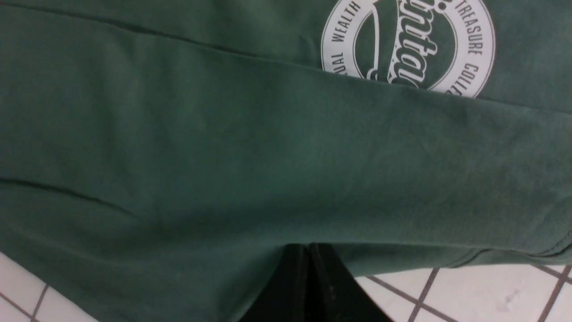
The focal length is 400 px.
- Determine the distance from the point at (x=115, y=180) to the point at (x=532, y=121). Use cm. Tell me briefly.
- I'd say 21.9 cm.
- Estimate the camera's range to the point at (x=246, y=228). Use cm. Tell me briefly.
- The point at (x=246, y=228) sits about 21.6 cm away.
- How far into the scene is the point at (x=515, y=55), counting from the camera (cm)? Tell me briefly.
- Somewhere near 18.9 cm.
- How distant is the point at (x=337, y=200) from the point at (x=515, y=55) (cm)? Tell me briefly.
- Best guess: 10.7 cm.
